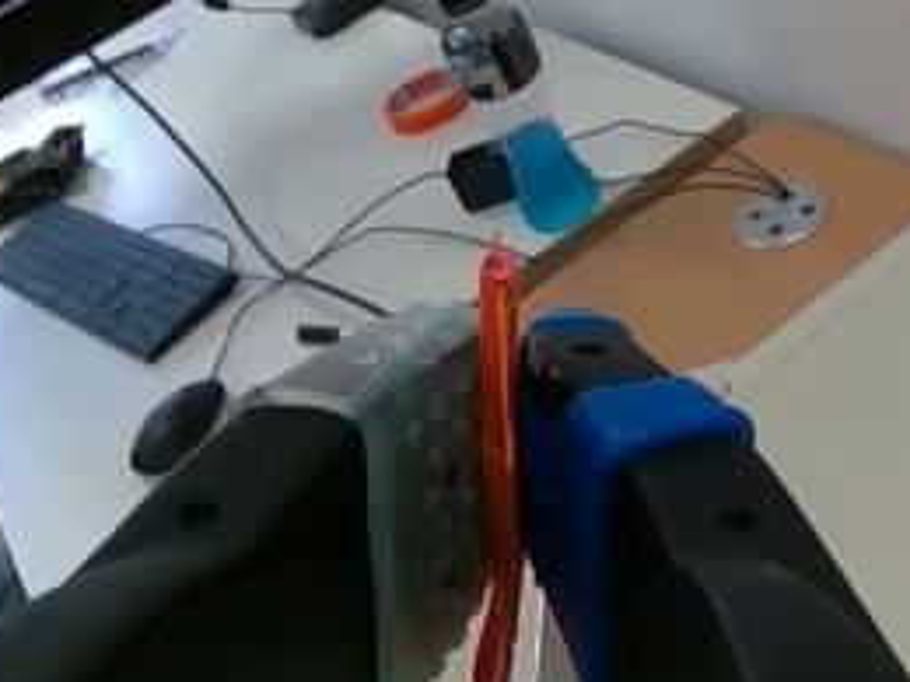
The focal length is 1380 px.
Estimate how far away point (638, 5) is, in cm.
128.6
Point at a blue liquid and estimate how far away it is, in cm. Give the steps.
Location: (554, 180)
Edge pixels: (523, 125), (573, 226)
Size in pixels = √((573 - 523)² + (226 - 125)²) = 113 px
True size ≈ 9.3 cm
Distance from the camera = focal length · true size / size in pixels = 1380 · 9.3 / 113 = 113.6 cm
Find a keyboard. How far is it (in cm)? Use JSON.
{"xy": [134, 292], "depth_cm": 130.9}
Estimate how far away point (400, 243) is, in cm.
122.4
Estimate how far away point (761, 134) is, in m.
1.176
